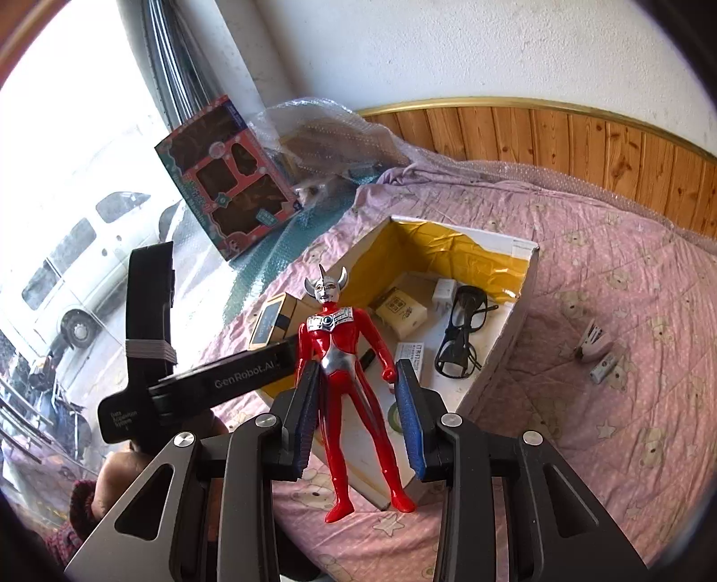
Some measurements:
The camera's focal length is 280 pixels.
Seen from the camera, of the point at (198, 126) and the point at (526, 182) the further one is the point at (198, 126).
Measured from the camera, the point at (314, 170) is 0.841 meters away.
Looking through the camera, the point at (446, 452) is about 0.065 meters away.
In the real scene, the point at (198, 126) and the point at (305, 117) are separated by 0.345 meters, point to point.
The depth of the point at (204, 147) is 0.670 meters.
